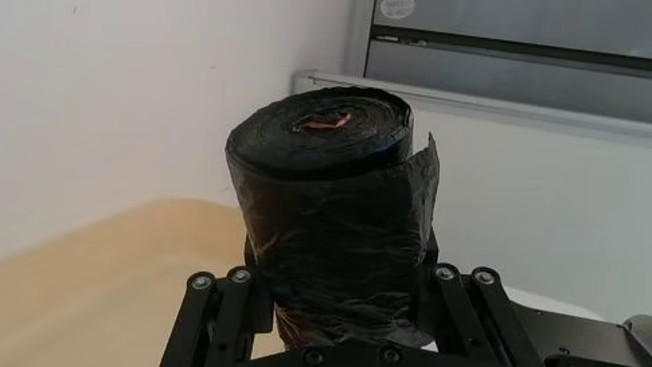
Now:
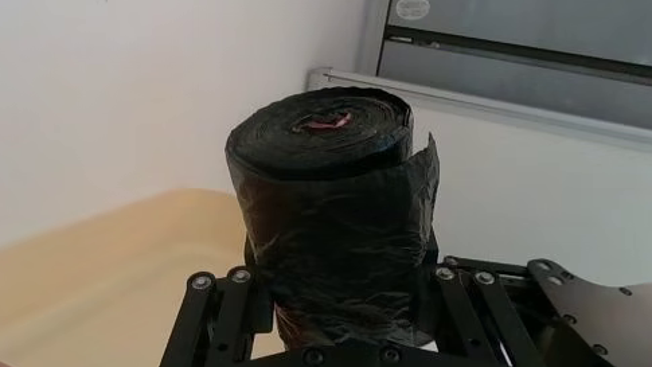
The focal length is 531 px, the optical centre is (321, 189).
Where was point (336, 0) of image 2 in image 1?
[320, 1]
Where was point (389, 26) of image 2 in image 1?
[375, 25]
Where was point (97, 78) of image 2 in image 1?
[71, 88]
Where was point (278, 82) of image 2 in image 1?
[264, 86]
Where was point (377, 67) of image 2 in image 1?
[364, 68]
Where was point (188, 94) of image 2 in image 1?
[170, 102]
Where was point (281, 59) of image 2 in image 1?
[266, 63]
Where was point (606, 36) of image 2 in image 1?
[595, 29]
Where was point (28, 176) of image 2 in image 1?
[1, 192]
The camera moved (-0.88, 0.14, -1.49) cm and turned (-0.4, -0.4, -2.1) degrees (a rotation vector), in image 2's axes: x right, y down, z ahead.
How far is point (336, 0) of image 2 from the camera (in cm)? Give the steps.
In image 1: (320, 1)
Lens distortion: small
With the camera's turn undone = (320, 1) rotated by (0.4, 0.4, 2.1) degrees = (331, -3)
Parallax in x = 331 - 336 = -5 px, too small to triangulate
Depth ~ 89.0 cm
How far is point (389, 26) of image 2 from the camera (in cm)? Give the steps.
In image 1: (375, 25)
Lens distortion: small
With the camera's turn undone = (375, 25) rotated by (0.4, 0.4, 2.1) degrees = (385, 23)
Parallax in x = 385 - 389 = -4 px, too small to triangulate
Depth ~ 107.1 cm
